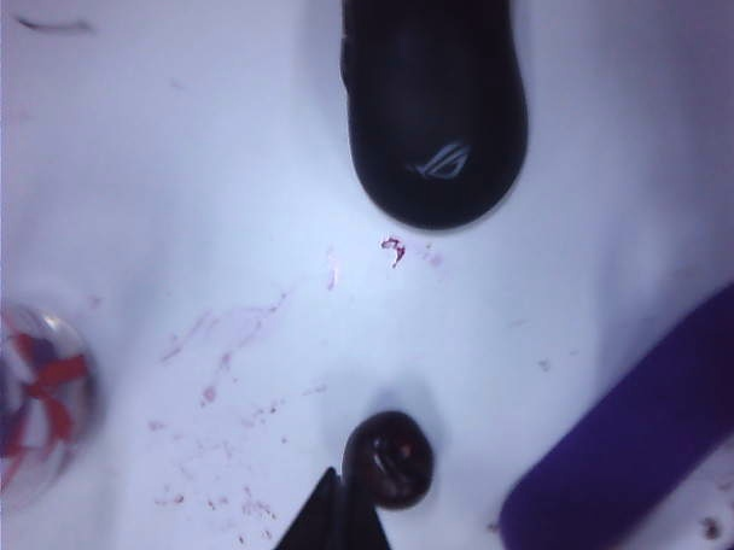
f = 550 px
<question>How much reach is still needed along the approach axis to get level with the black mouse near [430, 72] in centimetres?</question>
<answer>About 13.2 cm</answer>
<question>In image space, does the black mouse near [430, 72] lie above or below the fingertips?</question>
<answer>Above</answer>
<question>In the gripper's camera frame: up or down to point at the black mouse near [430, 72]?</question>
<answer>Up</answer>
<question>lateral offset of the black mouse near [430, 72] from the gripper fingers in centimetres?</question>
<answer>Right by 1.9 cm</answer>
